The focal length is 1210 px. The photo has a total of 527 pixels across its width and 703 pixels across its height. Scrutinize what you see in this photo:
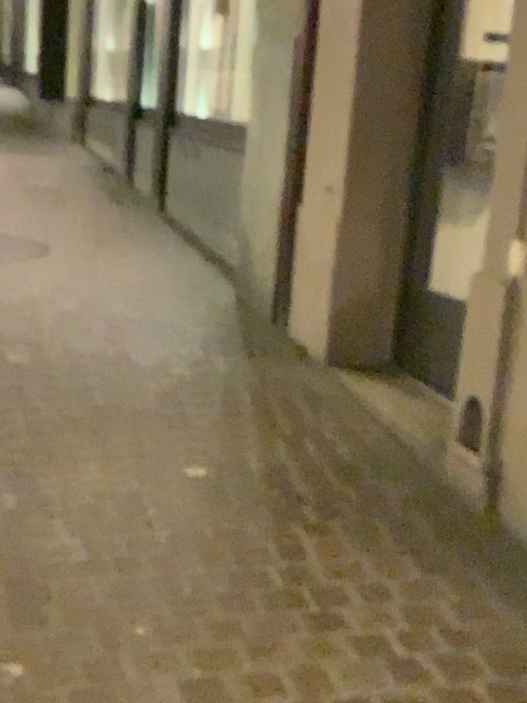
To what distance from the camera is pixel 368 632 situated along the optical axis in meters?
2.53

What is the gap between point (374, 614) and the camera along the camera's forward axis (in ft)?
8.53

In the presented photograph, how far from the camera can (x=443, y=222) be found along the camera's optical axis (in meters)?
4.56

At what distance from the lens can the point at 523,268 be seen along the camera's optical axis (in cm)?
311

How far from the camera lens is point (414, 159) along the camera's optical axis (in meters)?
4.46

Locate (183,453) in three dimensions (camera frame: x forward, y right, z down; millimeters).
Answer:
(3422, -227, 291)

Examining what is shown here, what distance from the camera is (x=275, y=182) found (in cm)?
500

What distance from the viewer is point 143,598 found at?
102 inches

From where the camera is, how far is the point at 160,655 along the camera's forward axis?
2.38 meters

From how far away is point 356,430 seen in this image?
12.2ft

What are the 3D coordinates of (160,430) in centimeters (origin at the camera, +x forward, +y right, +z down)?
(359, -31, 24)

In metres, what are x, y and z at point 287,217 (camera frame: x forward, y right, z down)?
(4.91, 0.09, -0.54)
